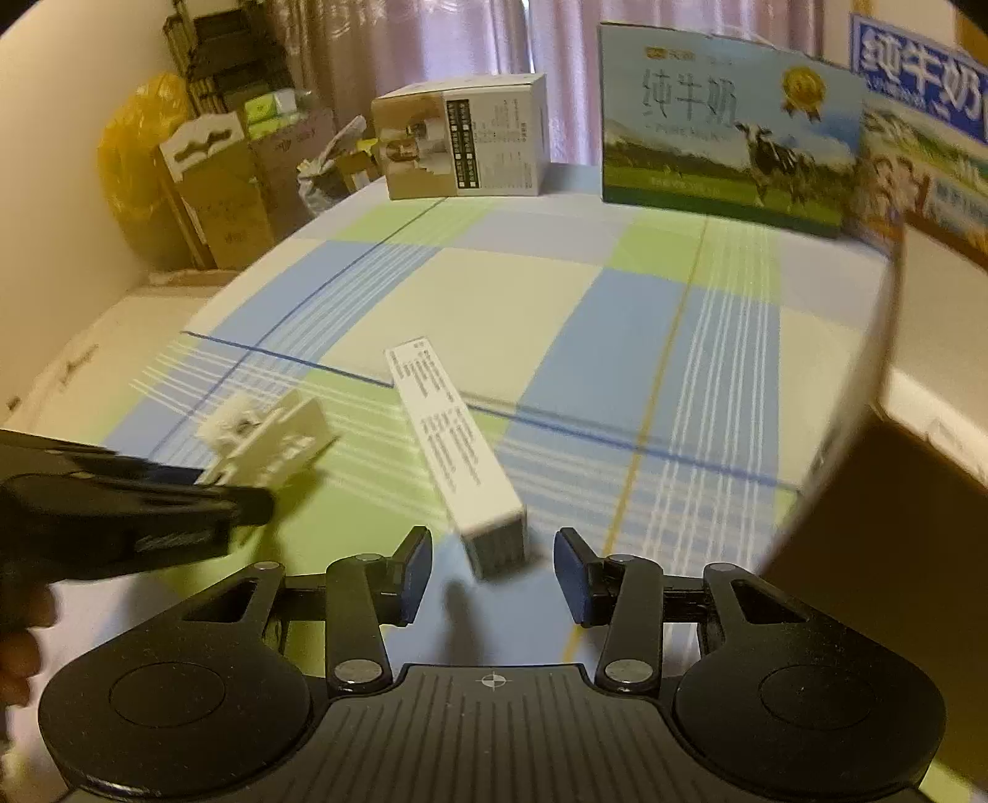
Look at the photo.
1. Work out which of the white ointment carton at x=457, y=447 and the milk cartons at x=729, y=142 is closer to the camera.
The white ointment carton
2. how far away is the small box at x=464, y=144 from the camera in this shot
43.5 centimeters
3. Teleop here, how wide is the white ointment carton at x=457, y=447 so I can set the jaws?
2.7 centimeters
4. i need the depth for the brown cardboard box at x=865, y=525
8.7 centimeters
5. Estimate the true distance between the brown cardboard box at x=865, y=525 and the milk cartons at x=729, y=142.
42.2 centimeters
